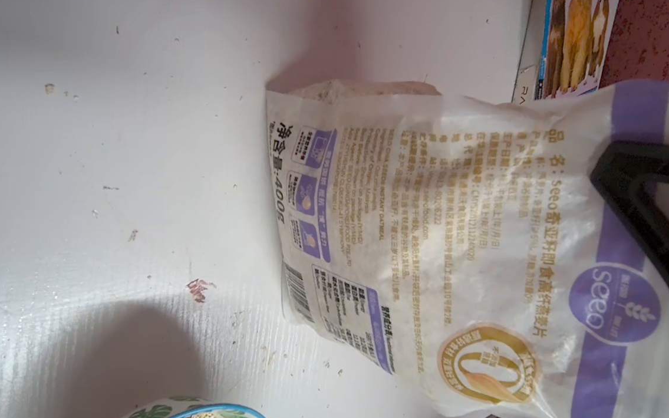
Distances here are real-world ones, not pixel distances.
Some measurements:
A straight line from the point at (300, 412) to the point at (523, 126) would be 265 millimeters long.
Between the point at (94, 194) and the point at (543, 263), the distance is 197 millimeters.
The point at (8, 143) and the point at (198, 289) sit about 111 millimeters from each other.
